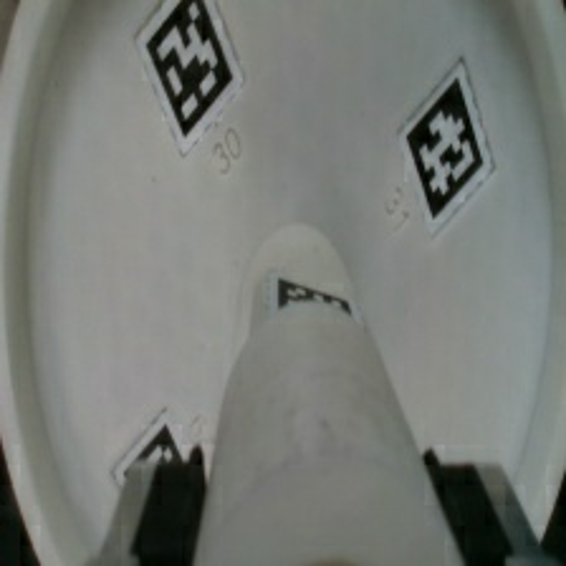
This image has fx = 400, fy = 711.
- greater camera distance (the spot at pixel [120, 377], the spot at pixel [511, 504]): spot at pixel [120, 377]
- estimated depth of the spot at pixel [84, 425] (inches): 6.0
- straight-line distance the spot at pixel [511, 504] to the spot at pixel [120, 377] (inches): 5.1
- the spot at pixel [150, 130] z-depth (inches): 5.5
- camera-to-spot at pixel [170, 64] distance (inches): 5.4
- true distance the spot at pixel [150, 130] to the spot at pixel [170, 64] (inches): 0.6
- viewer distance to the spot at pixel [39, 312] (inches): 5.7
